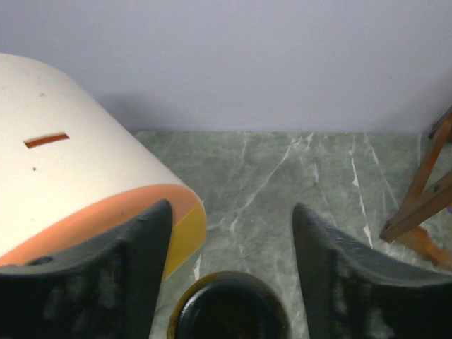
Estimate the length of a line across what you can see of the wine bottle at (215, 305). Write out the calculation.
True span ~ 3.2 cm
Endpoints: (175, 305), (282, 305)
Span in the image = 282 - 175 = 107 px
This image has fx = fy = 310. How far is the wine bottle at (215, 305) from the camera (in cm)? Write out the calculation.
Distance = focal length * true span / span in the image = 310 * 3.2 / 107 = 9.3 cm
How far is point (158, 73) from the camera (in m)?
0.393
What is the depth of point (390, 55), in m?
0.374
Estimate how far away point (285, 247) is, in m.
0.391
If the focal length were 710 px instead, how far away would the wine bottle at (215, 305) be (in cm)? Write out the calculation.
Distance = focal length * true span / span in the image = 710 * 3.2 / 107 = 21.2 cm
